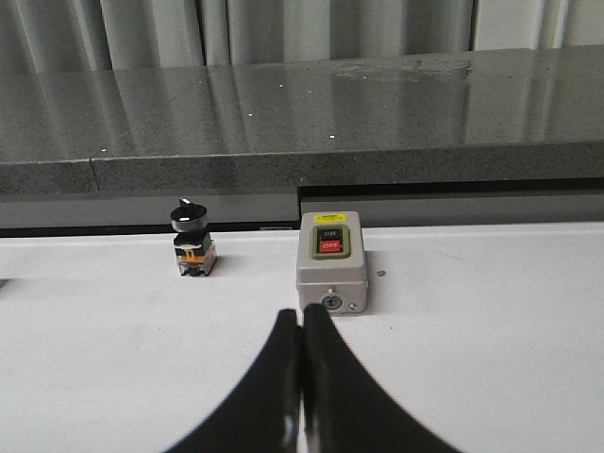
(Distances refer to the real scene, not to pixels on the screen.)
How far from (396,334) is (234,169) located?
9.54 inches

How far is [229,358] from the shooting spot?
1.186 feet

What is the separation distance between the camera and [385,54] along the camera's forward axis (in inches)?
41.56

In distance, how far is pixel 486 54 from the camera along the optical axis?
3.153 feet

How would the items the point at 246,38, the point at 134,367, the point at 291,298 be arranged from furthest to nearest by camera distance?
the point at 246,38 > the point at 291,298 > the point at 134,367

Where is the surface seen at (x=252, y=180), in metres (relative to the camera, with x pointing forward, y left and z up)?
(0.503, 0.050, 0.038)

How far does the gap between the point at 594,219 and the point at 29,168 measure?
61.6 centimetres

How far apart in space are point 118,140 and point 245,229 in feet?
0.63

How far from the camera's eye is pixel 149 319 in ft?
1.34

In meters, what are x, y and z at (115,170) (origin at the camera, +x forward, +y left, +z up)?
(0.508, 0.199, 0.049)

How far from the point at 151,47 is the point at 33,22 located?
10.10 inches

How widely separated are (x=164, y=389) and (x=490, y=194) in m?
0.38

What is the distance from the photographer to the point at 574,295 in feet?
1.31

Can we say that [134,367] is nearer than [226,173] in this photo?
Yes

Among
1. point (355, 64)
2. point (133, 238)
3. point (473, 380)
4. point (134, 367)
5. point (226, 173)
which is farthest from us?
point (355, 64)

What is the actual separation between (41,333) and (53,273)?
10.2 cm

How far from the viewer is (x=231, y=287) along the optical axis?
44.4 cm

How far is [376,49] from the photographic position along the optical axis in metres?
1.06

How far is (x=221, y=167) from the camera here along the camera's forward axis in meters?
0.50

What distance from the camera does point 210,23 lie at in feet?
3.32

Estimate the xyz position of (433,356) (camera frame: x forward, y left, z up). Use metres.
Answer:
(0.348, -0.100, -0.105)

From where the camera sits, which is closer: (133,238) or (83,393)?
(83,393)

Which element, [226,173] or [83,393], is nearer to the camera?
[83,393]
